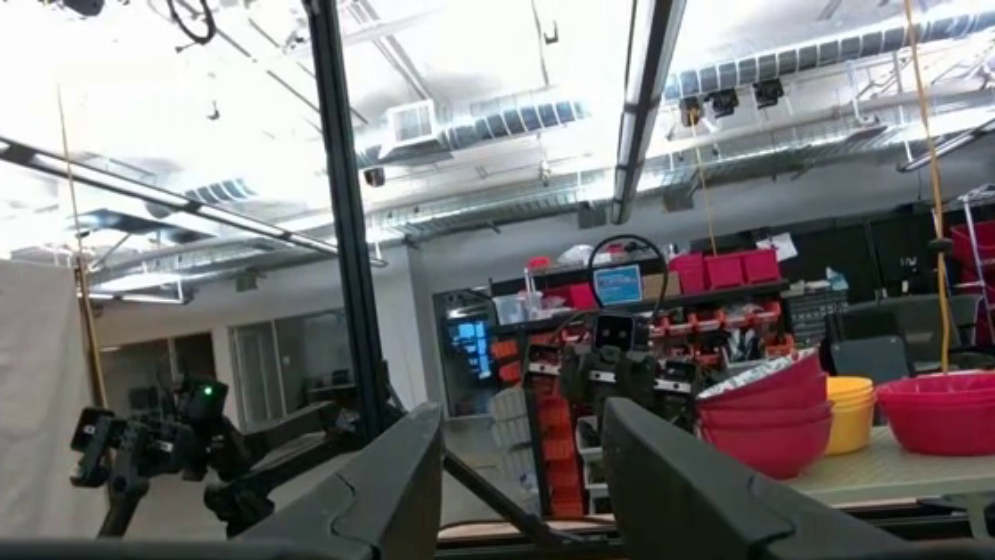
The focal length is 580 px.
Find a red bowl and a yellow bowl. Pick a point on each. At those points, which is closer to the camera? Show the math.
Red bowl: at (985, 428), depth ≈ 49.9 cm
Yellow bowl: at (849, 436), depth ≈ 57.2 cm
Depths: 49.9 < 57.2
Closer to the camera: red bowl
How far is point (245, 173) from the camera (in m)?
4.138
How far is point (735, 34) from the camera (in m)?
3.243
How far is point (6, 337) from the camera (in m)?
1.984
